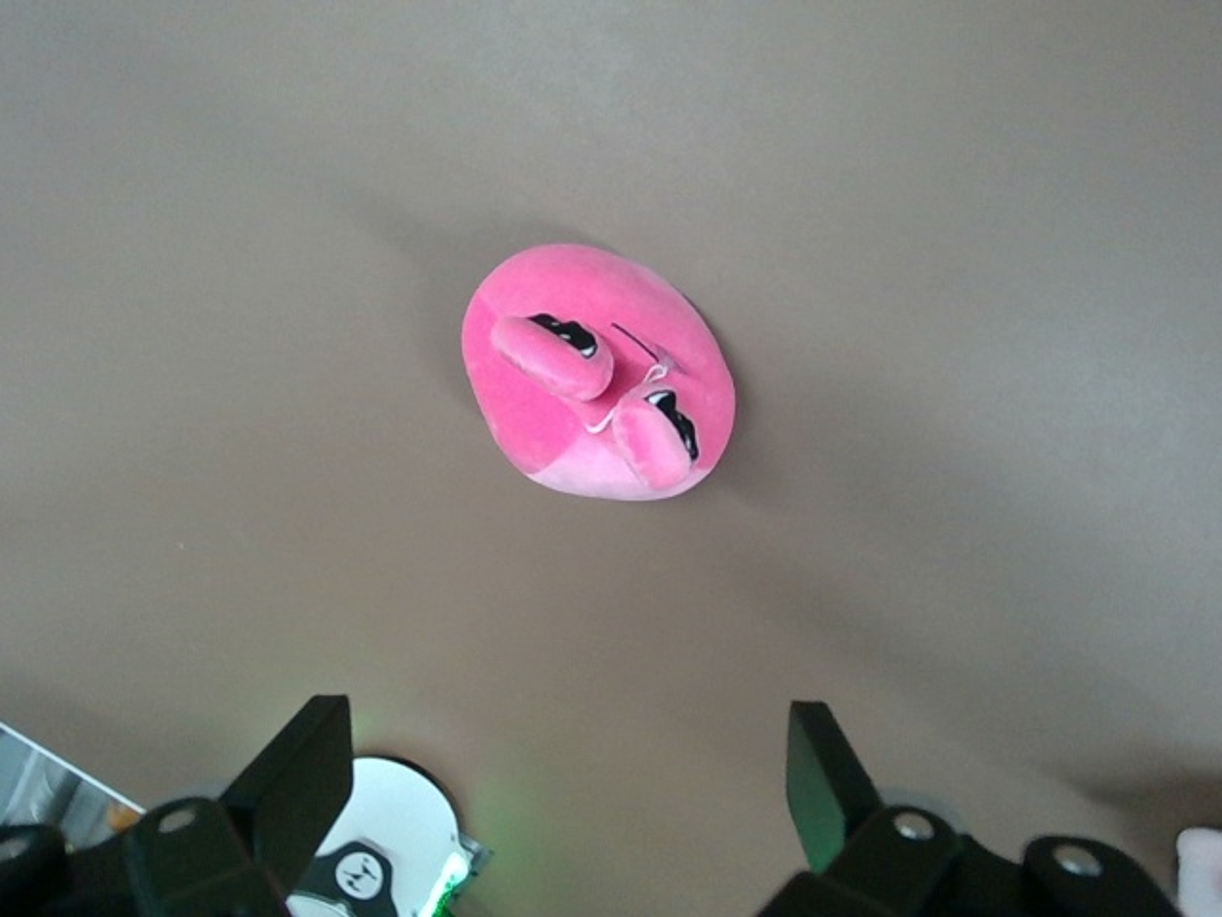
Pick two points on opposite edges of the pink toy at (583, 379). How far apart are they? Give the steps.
Physical size ≈ 14.2 cm
Edge pixels: (485, 419), (706, 330)
Size in the image = √((706 − 485)² + (419 − 330)²) = 238 px
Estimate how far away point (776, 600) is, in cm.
56.9
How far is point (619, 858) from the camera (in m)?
0.672
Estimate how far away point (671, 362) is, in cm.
40.8
